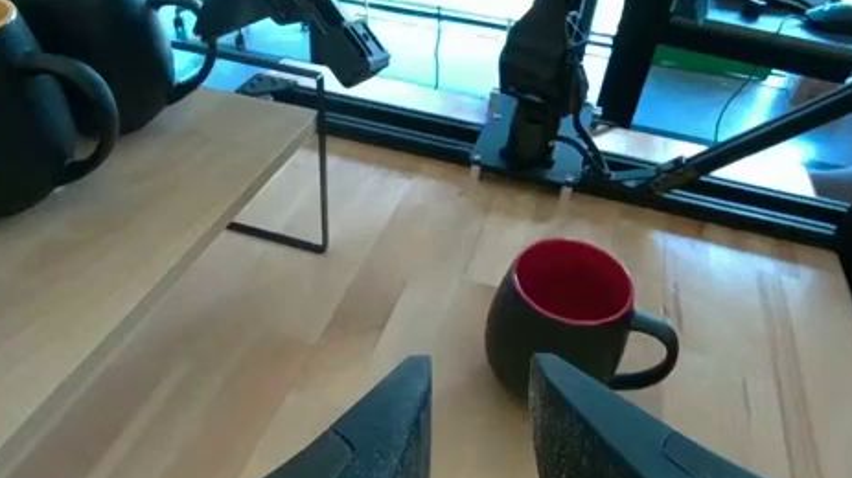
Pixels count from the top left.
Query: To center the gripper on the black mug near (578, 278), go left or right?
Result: right
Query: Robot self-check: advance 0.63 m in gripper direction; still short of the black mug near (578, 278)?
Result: no
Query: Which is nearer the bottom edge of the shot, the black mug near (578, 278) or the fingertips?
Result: the fingertips
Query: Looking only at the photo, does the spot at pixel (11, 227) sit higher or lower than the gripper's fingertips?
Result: higher
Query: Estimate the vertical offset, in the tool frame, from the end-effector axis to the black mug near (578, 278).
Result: down: 0.105 m
